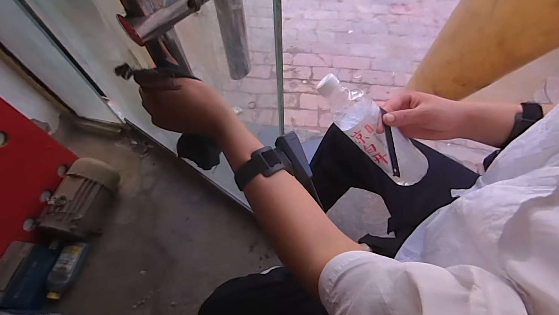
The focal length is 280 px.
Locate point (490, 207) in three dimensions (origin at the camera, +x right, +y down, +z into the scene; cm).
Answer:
(15.3, 3.6, 20.0)

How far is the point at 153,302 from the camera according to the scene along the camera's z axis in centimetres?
96.5

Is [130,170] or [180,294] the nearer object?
[180,294]

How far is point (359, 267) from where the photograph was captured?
234 millimetres

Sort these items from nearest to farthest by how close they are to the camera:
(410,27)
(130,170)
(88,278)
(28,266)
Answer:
1. (28,266)
2. (88,278)
3. (130,170)
4. (410,27)

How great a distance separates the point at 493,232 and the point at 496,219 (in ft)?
0.039

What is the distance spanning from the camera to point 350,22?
78.83 inches

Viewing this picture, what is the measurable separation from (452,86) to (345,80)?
95.2cm

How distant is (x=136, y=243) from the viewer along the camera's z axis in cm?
106.3

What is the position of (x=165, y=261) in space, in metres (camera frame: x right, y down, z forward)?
(-0.427, 0.390, 1.035)

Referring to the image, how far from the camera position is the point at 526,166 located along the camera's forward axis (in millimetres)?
272

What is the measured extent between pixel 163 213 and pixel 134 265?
20.8cm

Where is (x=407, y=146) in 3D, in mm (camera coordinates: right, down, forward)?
(205, -17, 441)

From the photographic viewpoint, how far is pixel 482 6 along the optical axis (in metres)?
0.585

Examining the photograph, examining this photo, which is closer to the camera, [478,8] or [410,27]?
[478,8]

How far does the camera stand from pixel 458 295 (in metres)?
0.165

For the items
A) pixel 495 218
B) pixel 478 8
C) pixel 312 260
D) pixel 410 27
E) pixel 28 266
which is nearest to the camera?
pixel 495 218

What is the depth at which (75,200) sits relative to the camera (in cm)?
98.5

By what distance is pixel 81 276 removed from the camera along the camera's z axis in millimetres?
993

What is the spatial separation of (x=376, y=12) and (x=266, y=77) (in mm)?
1038

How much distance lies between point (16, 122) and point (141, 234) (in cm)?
56.3

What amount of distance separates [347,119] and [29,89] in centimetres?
133.2

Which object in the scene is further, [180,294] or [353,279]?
[180,294]
